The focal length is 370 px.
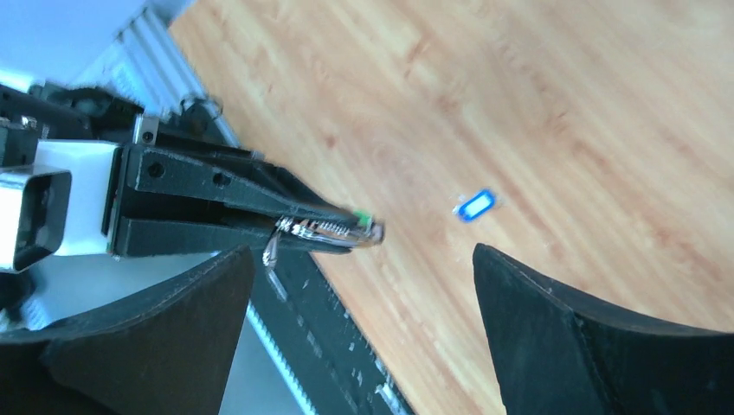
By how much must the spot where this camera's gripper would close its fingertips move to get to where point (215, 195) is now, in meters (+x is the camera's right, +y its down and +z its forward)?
(-0.075, -0.023, 0.054)

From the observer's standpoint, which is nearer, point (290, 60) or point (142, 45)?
point (290, 60)

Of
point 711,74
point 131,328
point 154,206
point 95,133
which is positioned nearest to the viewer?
point 131,328

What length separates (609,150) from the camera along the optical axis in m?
0.439

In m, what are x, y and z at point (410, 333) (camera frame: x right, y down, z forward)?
(0.062, 0.167, 0.485)

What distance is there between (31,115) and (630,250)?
55.4 cm

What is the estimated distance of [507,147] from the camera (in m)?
0.469

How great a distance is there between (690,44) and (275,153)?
53.4cm

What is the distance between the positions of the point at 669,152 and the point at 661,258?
0.399ft

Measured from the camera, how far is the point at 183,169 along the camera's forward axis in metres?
0.194

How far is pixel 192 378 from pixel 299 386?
18.48 inches

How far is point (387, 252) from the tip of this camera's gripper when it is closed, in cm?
35.5

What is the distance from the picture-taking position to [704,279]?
0.407 m

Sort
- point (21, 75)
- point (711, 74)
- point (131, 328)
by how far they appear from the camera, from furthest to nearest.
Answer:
point (21, 75) → point (711, 74) → point (131, 328)

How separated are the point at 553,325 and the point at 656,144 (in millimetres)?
467

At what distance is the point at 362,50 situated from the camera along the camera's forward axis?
1.732ft

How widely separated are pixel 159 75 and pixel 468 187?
0.531 meters

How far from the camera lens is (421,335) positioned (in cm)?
48.1

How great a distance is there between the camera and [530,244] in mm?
455

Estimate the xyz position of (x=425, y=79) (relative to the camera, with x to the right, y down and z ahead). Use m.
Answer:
(0.084, -0.171, 0.502)

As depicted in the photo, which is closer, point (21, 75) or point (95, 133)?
point (95, 133)

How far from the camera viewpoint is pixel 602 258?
0.434 metres

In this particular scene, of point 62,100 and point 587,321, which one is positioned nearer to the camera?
point 587,321

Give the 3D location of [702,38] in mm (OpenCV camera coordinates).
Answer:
(389, -192, 423)

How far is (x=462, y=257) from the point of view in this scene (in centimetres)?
47.4

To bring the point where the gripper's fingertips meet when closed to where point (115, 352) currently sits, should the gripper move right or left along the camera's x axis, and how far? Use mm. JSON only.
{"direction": "left", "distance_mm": 38}

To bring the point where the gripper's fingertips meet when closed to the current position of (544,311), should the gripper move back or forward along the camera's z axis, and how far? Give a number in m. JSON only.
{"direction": "back", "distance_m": 0.064}
